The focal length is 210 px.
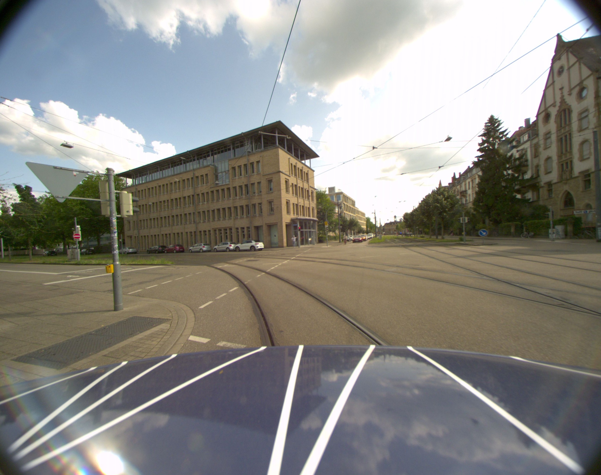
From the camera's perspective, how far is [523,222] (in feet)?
107

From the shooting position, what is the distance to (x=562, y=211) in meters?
28.1

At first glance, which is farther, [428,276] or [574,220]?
[574,220]

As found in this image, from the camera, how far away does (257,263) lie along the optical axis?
14.6 metres

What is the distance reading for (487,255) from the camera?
1263 centimetres

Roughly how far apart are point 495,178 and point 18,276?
5737 cm

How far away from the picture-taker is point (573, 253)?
12025 millimetres

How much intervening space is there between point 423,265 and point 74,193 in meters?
12.4

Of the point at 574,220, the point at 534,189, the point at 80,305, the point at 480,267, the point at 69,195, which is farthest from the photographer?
the point at 534,189

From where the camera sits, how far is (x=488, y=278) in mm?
6894

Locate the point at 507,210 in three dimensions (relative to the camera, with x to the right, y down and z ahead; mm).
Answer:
(32267, -4526, 33078)

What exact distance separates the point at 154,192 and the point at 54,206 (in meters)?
48.3

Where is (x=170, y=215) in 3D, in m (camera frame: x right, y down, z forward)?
(-26.20, -4.83, 42.04)

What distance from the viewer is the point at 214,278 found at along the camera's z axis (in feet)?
31.3

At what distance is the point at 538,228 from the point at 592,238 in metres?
5.83

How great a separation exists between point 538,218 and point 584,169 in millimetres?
8566

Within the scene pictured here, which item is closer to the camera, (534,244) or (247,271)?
(247,271)

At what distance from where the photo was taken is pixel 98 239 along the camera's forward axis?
188ft

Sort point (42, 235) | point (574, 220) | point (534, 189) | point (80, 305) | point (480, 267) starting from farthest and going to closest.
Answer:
1. point (42, 235)
2. point (534, 189)
3. point (574, 220)
4. point (480, 267)
5. point (80, 305)

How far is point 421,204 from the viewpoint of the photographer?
133 feet

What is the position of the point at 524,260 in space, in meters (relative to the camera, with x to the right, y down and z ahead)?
(10.69, 1.00, 10.13)

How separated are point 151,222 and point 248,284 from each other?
1909 inches

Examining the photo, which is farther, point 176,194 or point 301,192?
point 176,194
